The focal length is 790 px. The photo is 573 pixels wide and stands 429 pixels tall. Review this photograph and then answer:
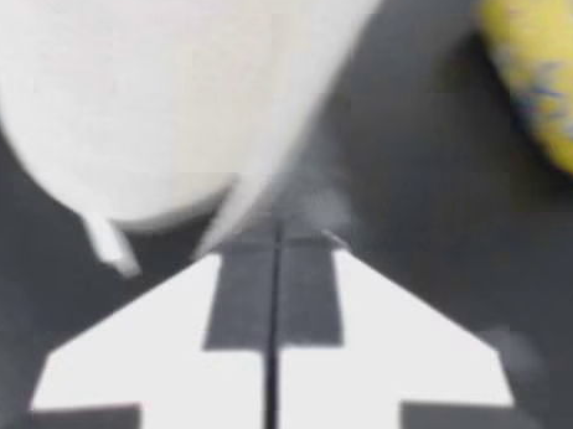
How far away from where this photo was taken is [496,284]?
0.404 m

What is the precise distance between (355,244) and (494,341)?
0.083 metres

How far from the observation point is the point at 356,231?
39.7 centimetres

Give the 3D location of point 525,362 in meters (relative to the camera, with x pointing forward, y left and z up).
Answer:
(0.388, -0.117, -0.073)

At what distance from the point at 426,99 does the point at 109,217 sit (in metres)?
0.189

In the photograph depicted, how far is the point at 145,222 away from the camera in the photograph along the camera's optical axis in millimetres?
365

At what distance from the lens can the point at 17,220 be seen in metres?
0.363

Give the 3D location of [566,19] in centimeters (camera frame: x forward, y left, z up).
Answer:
(41.7, -14.5, 10.1)

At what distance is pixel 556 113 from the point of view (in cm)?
42.0

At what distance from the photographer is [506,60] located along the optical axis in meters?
0.444

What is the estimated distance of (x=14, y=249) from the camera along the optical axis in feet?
1.172

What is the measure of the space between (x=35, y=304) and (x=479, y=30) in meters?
0.299

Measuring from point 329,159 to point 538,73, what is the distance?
0.121 meters

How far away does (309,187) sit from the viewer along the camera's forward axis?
40.2 cm

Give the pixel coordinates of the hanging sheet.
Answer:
(303, 120)
